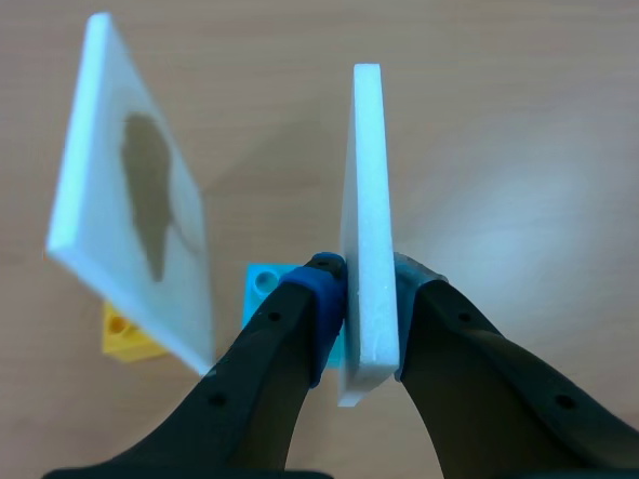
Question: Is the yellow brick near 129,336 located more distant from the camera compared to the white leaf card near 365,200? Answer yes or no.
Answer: yes

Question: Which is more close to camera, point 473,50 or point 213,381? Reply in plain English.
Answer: It looks like point 213,381 is nearer.

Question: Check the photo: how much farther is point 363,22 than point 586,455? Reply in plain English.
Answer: Approximately 21.2 cm.

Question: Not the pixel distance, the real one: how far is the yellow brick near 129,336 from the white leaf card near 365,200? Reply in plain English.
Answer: I get 11.5 cm.

